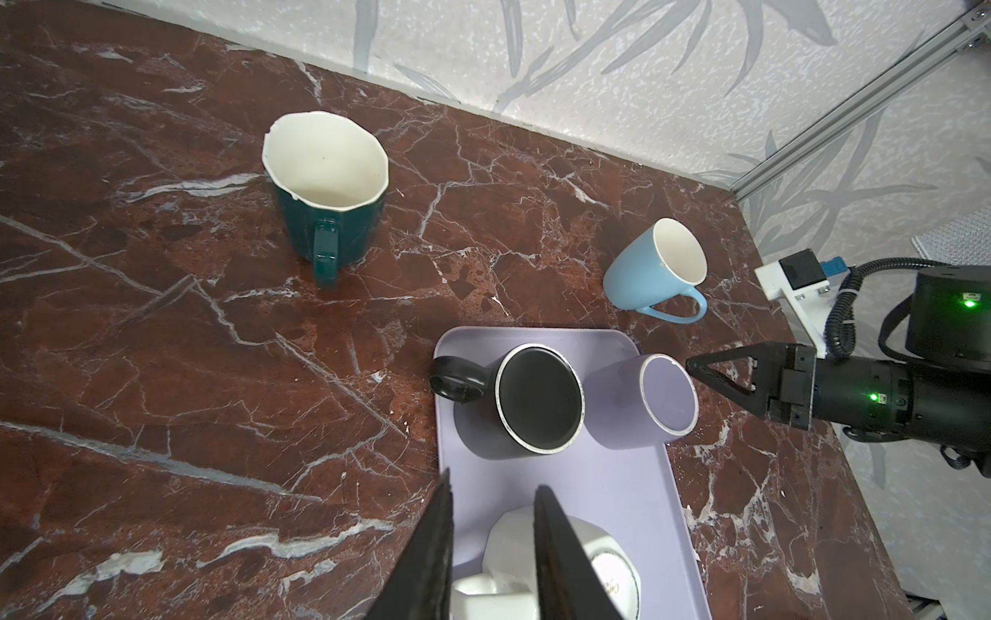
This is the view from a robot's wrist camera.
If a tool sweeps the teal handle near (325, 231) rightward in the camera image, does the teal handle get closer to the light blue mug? yes
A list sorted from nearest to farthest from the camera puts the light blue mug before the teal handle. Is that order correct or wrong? wrong
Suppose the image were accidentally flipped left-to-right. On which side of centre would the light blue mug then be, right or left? left
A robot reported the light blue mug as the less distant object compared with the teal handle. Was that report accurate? no
